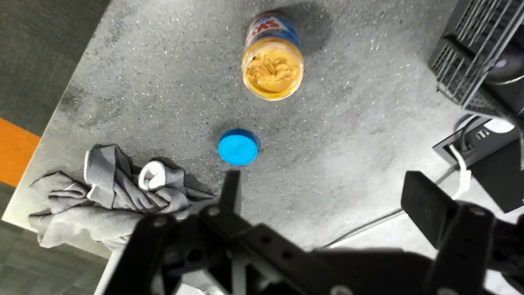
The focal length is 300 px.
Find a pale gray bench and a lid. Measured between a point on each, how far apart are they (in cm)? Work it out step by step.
Pale gray bench: pixel (348, 135), depth ≈ 55.3 cm
Lid: pixel (238, 150), depth ≈ 54.7 cm
Gap across the image ≈ 20.3 cm
Depth gap = 55.3 - 54.7 = 0.6 cm
Distance = √(gap across the image² + depth gap²) = √(20.3² + 0.6²) = 20.3 cm
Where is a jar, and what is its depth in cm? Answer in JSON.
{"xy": [272, 70], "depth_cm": 35.2}
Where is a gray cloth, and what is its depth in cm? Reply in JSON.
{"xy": [102, 209], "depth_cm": 57.7}
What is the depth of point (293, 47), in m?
0.344
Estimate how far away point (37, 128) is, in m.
1.610
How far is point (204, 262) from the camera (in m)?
0.115
